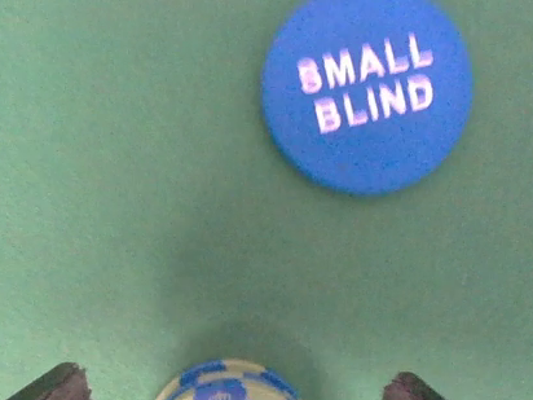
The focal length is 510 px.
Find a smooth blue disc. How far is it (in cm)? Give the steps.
Position in the image: (366, 86)
Opposite edges: (261, 88), (471, 88)
Apparent size = 471 - 261 = 210 px
Actual size ≈ 4.9 cm
Distance = focal length · actual size / apparent size = 510 · 4.9 / 210 = 11.9 cm
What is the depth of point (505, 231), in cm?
12.2
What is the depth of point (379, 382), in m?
0.122
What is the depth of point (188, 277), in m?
0.121
